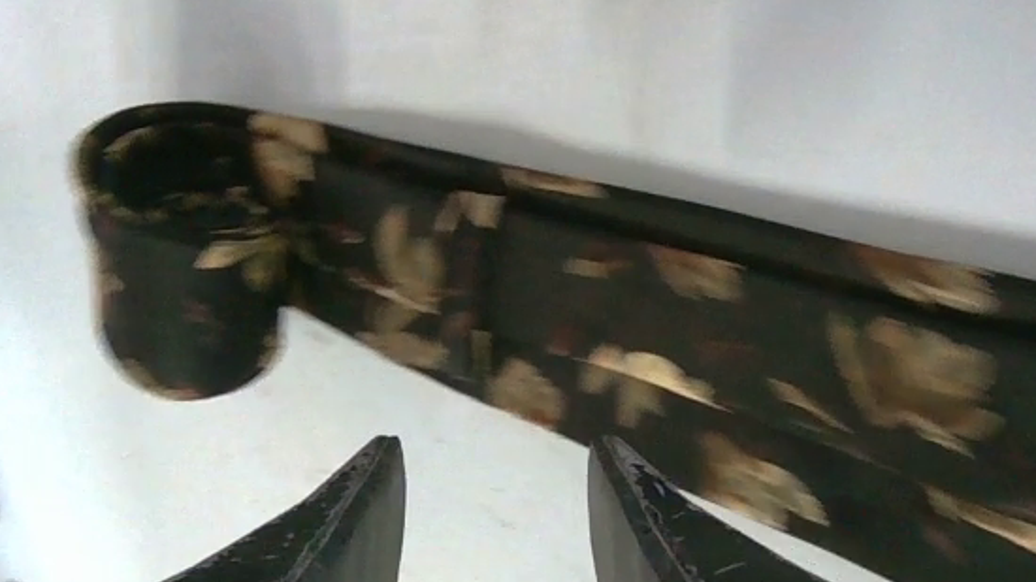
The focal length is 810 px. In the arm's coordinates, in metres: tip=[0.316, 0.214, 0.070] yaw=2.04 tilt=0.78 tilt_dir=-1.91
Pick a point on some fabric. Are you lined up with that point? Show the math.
Fabric: at (997, 430)
Where the gripper would land if it went straight down: (622, 367)
Error right in the picture ~ 0.076 m
Error up in the picture ~ 0.003 m
Picture right, in the arm's axes = (cos(yaw), sin(yaw)) = (cos(2.04), sin(2.04)) = (-0.452, 0.892)
Picture up, in the arm's axes = (-sin(yaw), cos(yaw)) = (-0.892, -0.452)
Move = error right * picture right + error up * picture up = 0.076 * (-0.452, 0.892) + 0.003 * (-0.892, -0.452) = (-0.037, 0.066) m
Goal = tip + move = (0.316, 0.214) + (-0.037, 0.066) = (0.279, 0.280) m
Length of the move = sqrt((-0.037)**2 + 0.066**2) = 0.076 m
Lined up (within 0.02 m)? 0.076 >= 0.02, so no
